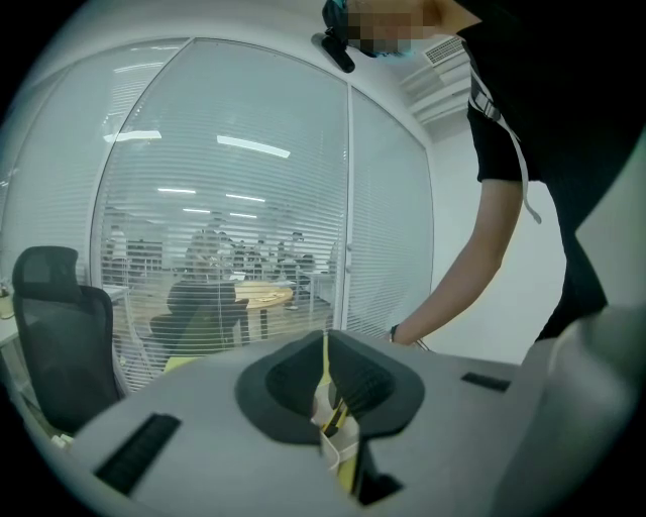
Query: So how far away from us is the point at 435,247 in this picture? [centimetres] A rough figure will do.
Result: 126 centimetres
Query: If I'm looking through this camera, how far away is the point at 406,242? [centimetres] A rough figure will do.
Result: 107 centimetres
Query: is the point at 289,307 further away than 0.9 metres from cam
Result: nope
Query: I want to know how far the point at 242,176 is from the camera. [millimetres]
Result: 500 millimetres
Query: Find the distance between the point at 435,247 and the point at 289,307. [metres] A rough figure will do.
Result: 1.41 metres
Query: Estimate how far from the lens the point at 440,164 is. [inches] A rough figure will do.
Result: 47 inches
